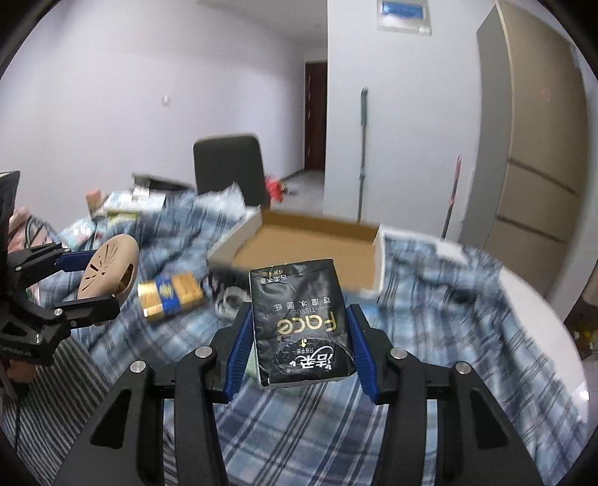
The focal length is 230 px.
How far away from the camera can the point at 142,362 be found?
0.064 m

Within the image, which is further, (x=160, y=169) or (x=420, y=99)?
(x=160, y=169)

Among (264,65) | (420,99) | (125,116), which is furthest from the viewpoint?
(264,65)

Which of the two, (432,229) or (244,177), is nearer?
(244,177)

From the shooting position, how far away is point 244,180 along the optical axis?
3.753 feet

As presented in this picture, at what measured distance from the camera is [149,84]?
114.5 centimetres

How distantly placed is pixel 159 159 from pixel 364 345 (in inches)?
79.12

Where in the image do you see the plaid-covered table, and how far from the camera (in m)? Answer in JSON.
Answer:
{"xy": [430, 318], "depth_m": 0.249}

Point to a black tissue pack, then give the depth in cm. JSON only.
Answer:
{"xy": [299, 318], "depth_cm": 10.7}

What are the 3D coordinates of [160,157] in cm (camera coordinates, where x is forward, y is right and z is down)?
(153.4, -112.6, -76.0)

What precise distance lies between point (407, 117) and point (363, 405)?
1.385 metres

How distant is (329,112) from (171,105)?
1318 millimetres

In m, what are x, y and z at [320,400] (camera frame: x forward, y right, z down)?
(0.180, 0.021, 0.140)

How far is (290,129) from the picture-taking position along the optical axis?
3373 mm

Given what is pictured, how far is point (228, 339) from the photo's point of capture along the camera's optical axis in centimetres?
8.5

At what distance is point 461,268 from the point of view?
0.944 feet

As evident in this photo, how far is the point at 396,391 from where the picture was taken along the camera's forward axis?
0.060 m

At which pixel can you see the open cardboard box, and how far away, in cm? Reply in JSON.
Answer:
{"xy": [318, 243], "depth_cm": 41.8}

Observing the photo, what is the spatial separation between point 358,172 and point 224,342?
4.646ft

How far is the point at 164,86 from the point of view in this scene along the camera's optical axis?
1276 millimetres
